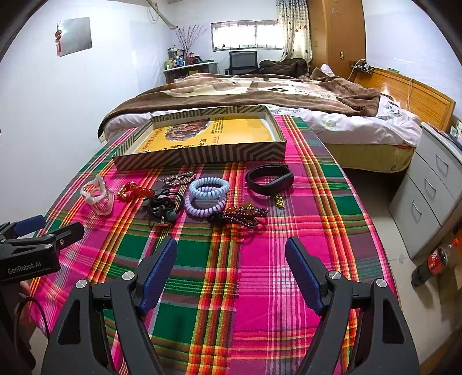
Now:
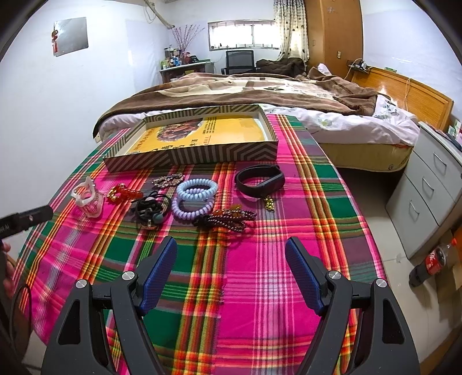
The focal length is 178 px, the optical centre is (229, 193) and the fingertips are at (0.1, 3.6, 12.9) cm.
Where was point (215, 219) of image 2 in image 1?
[228, 216]
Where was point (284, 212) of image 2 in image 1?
[293, 209]
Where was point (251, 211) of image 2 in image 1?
[263, 208]
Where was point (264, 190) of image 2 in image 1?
[274, 189]
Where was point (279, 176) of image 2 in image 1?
[288, 176]
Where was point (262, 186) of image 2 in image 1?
[272, 185]
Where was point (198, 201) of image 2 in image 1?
[211, 198]
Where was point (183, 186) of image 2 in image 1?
[195, 184]
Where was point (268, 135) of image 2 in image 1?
[275, 135]
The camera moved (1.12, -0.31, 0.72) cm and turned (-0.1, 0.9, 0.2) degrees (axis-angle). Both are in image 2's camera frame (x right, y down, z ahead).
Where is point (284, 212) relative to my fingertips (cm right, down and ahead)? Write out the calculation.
Same point in image 1: (293, 209)
Lens distortion: small
Corrected for the turn = (293, 209) rotated by (0.1, -0.9, -0.2) degrees = (290, 208)
Shift in x = 290 - 284 = 6 px, too small to triangulate
Depth by eye ~ 20.2 cm
Right of the camera ~ 6.4 cm
Down from the camera ~ 2.2 cm
Offset = (right, down, depth) - fingertips = (6.4, 2.2, 20.2) - (0.1, 3.6, 12.9) = (6.3, -1.4, 7.3) cm
Between the fingers? no
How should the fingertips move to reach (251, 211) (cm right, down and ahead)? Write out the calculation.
Same point in image 1: (263, 208)
Lens distortion: small
Corrected for the turn = (263, 208) rotated by (0.1, -0.9, -0.2) degrees = (260, 208)
Shift in x = 260 - 251 = 9 px, too small to triangulate
Depth by eye ~ 20.1 cm
Right of the camera = (x - centre x) * depth / focal length = (251 - 229) * 20.1 / 178 = 2.5 cm
Down from the camera = (y - centre y) * depth / focal length = (211 - 193) * 20.1 / 178 = 2.0 cm
Offset = (right, down, depth) - fingertips = (2.5, 2.0, 20.1) - (0.1, 3.6, 12.9) = (2.4, -1.6, 7.2) cm
Between the fingers? no
